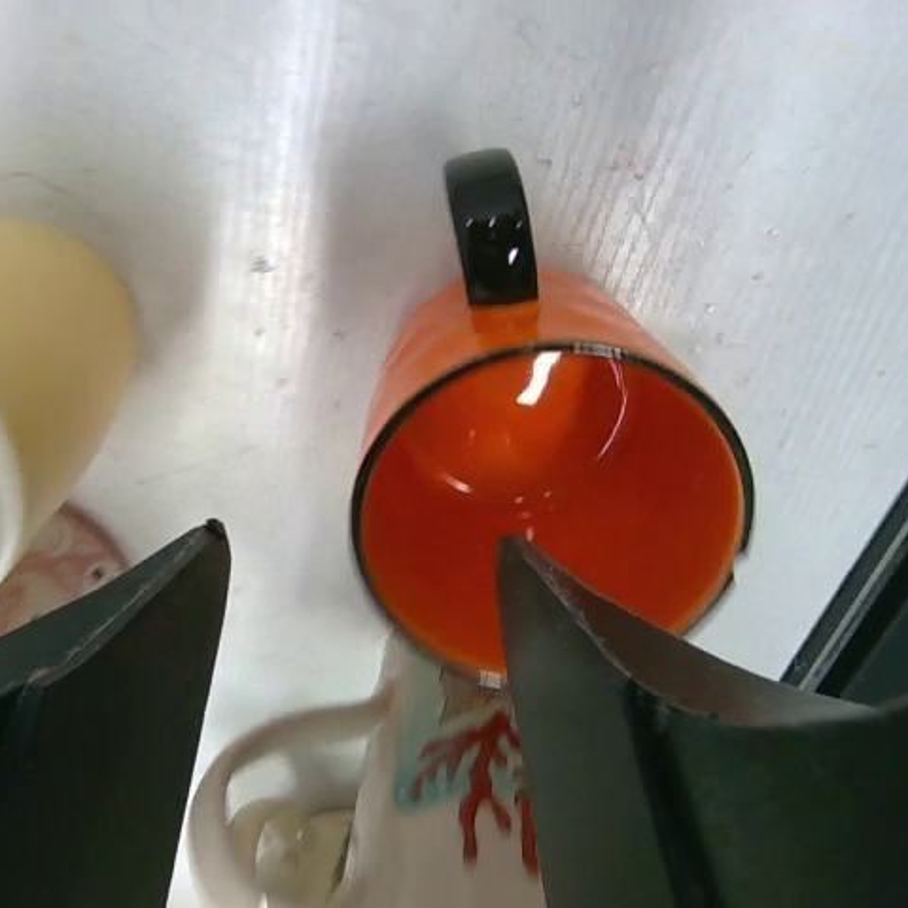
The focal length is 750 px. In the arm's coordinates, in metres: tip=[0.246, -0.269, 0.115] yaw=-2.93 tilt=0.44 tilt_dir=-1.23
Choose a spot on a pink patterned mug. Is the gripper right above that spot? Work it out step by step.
Pink patterned mug: at (437, 831)
Where the gripper would land: (362, 520)
Error right in the image: about 0.020 m
Error up in the image: about -0.085 m
Image right, in the arm's axes = (cos(yaw), sin(yaw)) = (cos(-2.93), sin(-2.93)) = (-0.978, -0.210)
Image up, in the arm's axes = (-sin(yaw), cos(yaw)) = (0.210, -0.978)
Move = error right * image right + error up * image up = 0.020 * (-0.978, -0.210) + (-0.085) * (0.210, -0.978) = (-0.037, 0.079) m
Goal = tip + move = (0.246, -0.269) + (-0.037, 0.079) = (0.209, -0.190) m
Length of the move = sqrt((-0.037)^2 + 0.079^2) = 0.087 m
Lined up (within 0.02 m)? 0.087 >= 0.02, so no
